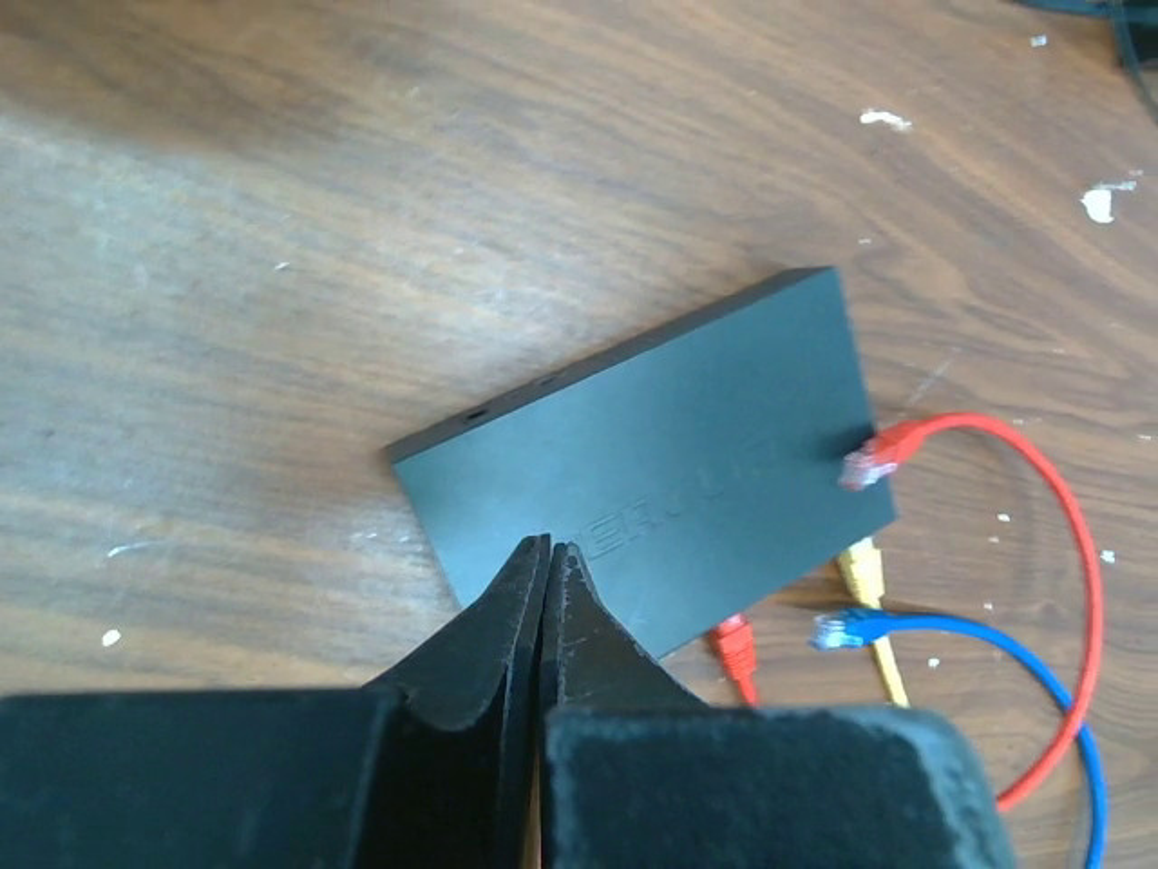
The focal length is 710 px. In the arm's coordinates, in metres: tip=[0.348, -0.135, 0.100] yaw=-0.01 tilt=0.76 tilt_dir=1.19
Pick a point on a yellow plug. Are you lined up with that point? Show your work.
Yellow plug: pixel (862, 569)
Spot straight below the gripper: (488, 494)
Error right in the image: about 0.150 m
Error up in the image: about -0.042 m
Image right, in the arm's axes = (cos(yaw), sin(yaw)) = (cos(-0.01), sin(-0.01)) = (1.000, -0.010)
Image up, in the arm's axes = (-sin(yaw), cos(yaw)) = (0.010, 1.000)
Move = error right * image right + error up * image up = 0.150 * (1.000, -0.010) + (-0.042) * (0.010, 1.000) = (0.150, -0.044) m
Target = tip + move = (0.348, -0.135) + (0.150, -0.044) = (0.498, -0.179) m
Length of the move = sqrt(0.150^2 + (-0.044)^2) = 0.156 m
Lined up (within 0.02 m)? 0.156 >= 0.02, so no
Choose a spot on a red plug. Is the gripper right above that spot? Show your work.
Red plug: pixel (733, 641)
Spot straight below the gripper: (488, 494)
Error right in the image: about 0.094 m
Error up in the image: about -0.064 m
Image right, in the arm's axes = (cos(yaw), sin(yaw)) = (cos(-0.01), sin(-0.01)) = (1.000, -0.010)
Image up, in the arm's axes = (-sin(yaw), cos(yaw)) = (0.010, 1.000)
Move = error right * image right + error up * image up = 0.094 * (1.000, -0.010) + (-0.064) * (0.010, 1.000) = (0.093, -0.065) m
Target = tip + move = (0.348, -0.135) + (0.093, -0.065) = (0.441, -0.200) m
Length of the move = sqrt(0.093^2 + (-0.065)^2) = 0.113 m
Lined up (within 0.02 m)? 0.113 >= 0.02, so no
